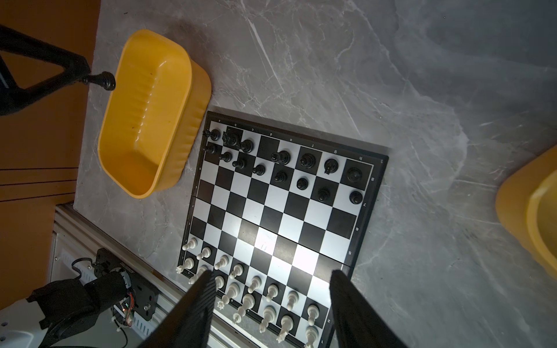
The spot at pixel (264, 210) has a depth from the camera of 30 centimeters.
The distance between the lens and the spot at pixel (277, 136) is 29 centimeters.
Compared with the spot at pixel (435, 16), the spot at pixel (115, 122) is farther from the lens by 14 centimeters.
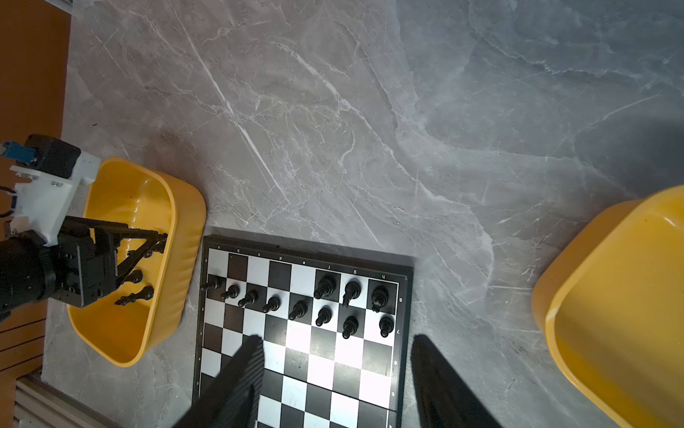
The spot at pixel (63, 40) has a depth from the camera of 50 centimeters.
The distance between the lens and the spot at pixel (393, 181) is 30 centimeters.
Compared with the spot at pixel (607, 45), the spot at pixel (351, 6) is farther from the lens by 7 centimeters.
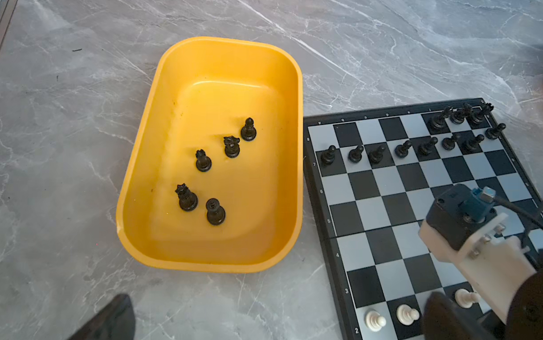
The spot at pixel (441, 316) has a depth from the camera of 9 centimeters.
The distance between the lens and the spot at pixel (489, 183) is 36 centimeters.
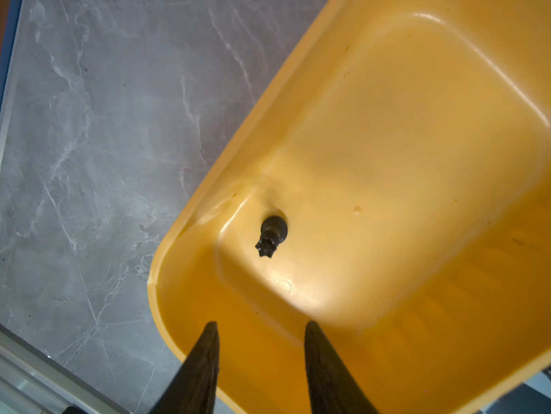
The spot at pixel (238, 384) has a depth from the camera of 14 centimeters.
The distance between the lens and the spot at pixel (418, 309) is 16 centimeters.
